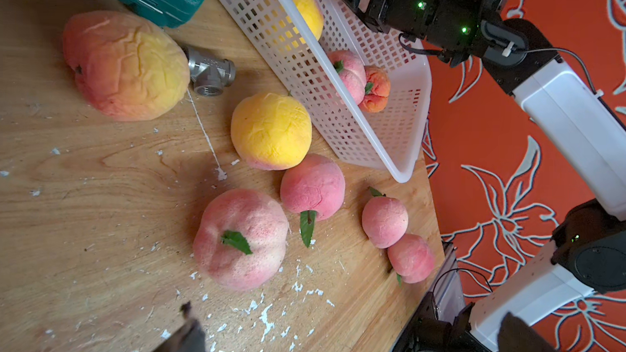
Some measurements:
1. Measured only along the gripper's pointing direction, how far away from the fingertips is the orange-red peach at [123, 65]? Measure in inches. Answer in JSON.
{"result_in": 5.5}
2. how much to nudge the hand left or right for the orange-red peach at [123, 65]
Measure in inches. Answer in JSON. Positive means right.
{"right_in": -5.9}
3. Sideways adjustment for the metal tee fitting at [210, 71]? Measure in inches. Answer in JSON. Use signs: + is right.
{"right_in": -5.2}
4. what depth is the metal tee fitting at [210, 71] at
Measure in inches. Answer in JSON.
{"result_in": 11.1}
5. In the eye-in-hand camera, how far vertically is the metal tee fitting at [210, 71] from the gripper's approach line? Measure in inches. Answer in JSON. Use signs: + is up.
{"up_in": 1.8}
